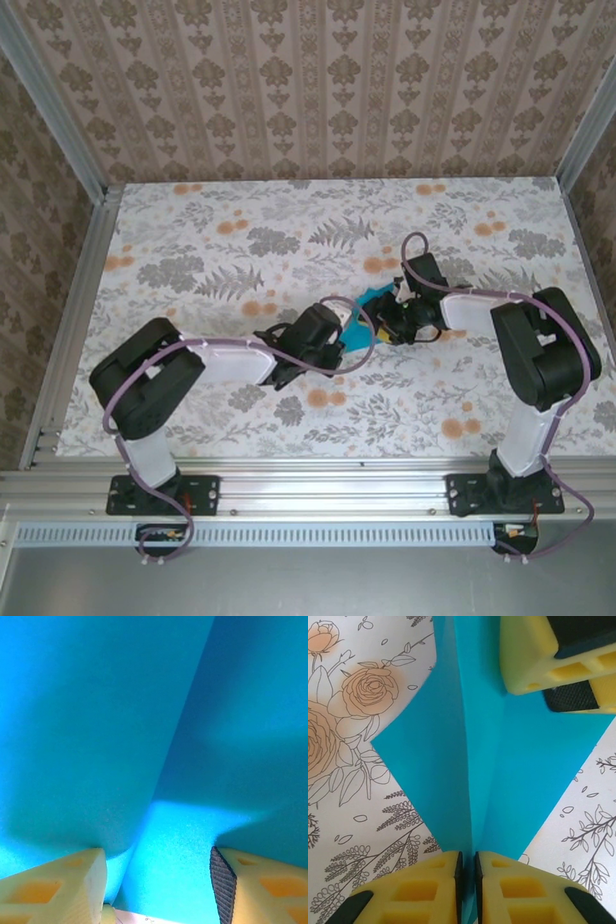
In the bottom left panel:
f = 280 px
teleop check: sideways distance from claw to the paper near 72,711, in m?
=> 0.023 to the left
